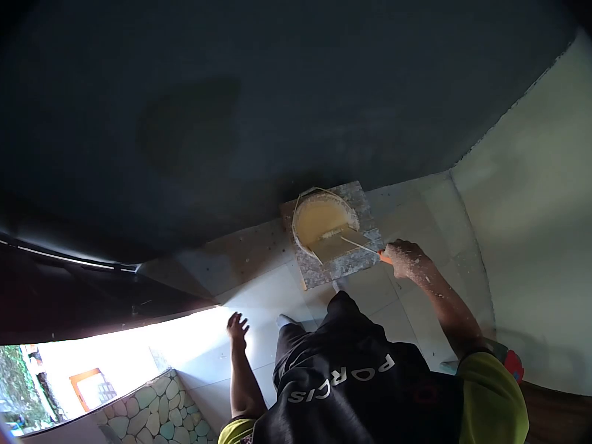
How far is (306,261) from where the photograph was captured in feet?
3.589

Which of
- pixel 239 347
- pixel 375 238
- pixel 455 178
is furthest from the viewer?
pixel 455 178

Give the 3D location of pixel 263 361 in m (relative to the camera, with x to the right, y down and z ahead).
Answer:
(-0.227, 0.957, 1.341)

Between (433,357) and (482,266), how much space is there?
35.47 inches

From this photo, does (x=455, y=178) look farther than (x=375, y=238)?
Yes

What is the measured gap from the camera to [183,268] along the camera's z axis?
4.896ft

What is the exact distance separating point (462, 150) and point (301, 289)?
159.4 centimetres

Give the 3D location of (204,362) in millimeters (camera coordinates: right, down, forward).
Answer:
(-664, 999, 1308)

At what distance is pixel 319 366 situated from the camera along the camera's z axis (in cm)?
38.5

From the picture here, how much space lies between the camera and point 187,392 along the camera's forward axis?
48.95 inches

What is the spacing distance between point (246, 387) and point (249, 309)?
1053mm

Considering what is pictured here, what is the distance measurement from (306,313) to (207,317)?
67.6 centimetres

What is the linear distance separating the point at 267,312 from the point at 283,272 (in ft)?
0.961

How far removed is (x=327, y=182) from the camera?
1.111 metres

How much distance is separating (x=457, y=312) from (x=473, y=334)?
0.215 feet

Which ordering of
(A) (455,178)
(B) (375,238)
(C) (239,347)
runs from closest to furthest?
1. (C) (239,347)
2. (B) (375,238)
3. (A) (455,178)

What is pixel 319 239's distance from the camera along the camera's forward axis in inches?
38.35

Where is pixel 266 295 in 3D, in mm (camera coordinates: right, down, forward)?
(-203, 498, 1479)

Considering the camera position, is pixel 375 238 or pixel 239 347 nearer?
pixel 239 347

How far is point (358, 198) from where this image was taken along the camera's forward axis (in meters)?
1.151

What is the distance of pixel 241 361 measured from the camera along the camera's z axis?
0.534 m

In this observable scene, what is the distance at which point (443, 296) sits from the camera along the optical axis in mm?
349

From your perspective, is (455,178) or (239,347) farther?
(455,178)
